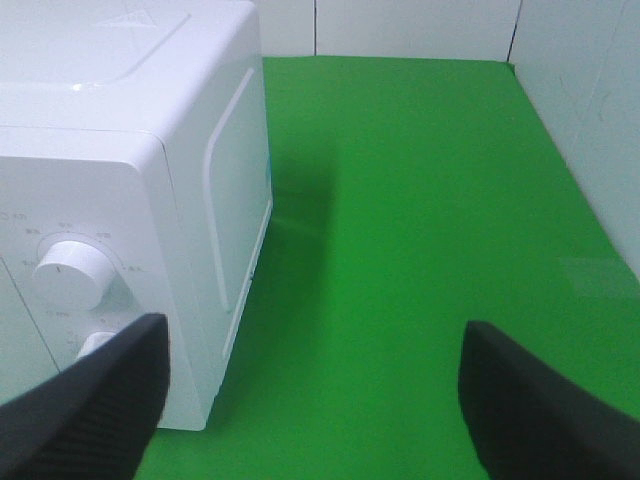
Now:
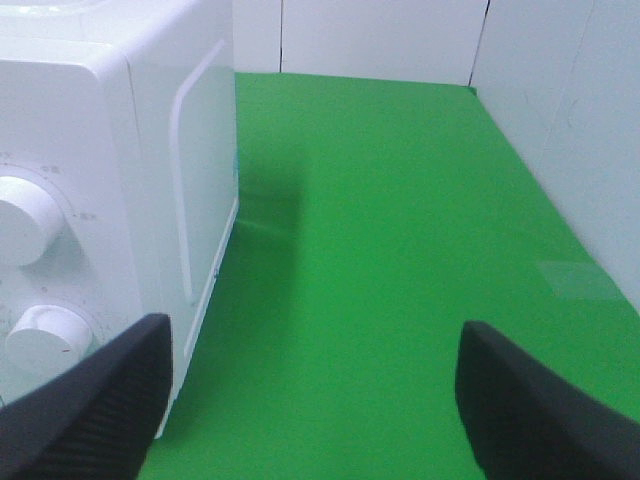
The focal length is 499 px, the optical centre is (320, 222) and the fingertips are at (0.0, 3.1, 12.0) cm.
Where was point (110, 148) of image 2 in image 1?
[150, 220]
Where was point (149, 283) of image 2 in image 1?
[188, 313]
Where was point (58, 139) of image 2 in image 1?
[108, 214]
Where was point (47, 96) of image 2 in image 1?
[98, 184]
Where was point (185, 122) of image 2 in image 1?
[216, 164]
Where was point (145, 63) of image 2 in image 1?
[178, 136]
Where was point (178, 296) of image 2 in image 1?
[215, 308]
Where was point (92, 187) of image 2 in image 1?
[137, 248]
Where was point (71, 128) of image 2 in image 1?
[118, 206]
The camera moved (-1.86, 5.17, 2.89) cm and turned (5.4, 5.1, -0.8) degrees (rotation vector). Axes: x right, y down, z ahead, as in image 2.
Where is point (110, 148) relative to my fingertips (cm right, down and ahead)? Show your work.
Match in image 1: (150, 220)
Lens distortion: small
Without the rotation = (150, 220) rotated by (-5.4, -5.1, 0.8) degrees = (98, 265)
Parallax in y = 265 - 148 = 117 px
Pixels from centre = 265 - 222 = 43 px
Depth = (focal length × move down - pixels from centre × move ahead) / parallax = (499 × 5.17 - 43 × 2.89) / 117 = (2579.83 - 124.27) / 117 = 2455.56 / 117 = 21.0 cm
Right of the camera = (x - centre x) × depth / focal length = (110 - 320) × 21.0 / 499 = -8.8 cm
Down from the camera = (y - centre y) × depth / focal length = (148 - 222) × 21.0 / 499 = -3.1 cm
Offset = (right, down, depth) - fingertips = (-8.8, -3.1, 21.0) - (0.0, 3.1, 12.0) = (-8.8, -6.2, 9.0) cm
Would the fingertips close on that exact spot? no
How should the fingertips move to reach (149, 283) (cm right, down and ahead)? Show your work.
Match in image 1: (188, 313)
Lens distortion: small
Without the rotation = (188, 313) rotated by (-5.4, -5.1, 0.8) degrees = (134, 364)
Parallax in y = 364 - 283 = 81 px
Pixels from centre = 364 - 222 = 142 px
Depth = (focal length × move down - pixels from centre × move ahead) / parallax = (499 × 5.17 - 142 × 2.89) / 81 = (2579.83 - 410.38) / 81 = 2169.45 / 81 = 26.8 cm
Right of the camera = (x - centre x) × depth / focal length = (149 - 320) × 26.8 / 499 = -9.2 cm
Down from the camera = (y - centre y) × depth / focal length = (283 - 222) × 26.8 / 499 = 3.3 cm
Offset = (right, down, depth) - fingertips = (-9.2, 3.3, 26.8) - (0.0, 3.1, 12.0) = (-9.2, 0.2, 14.8) cm
Would the fingertips close on that exact spot? no
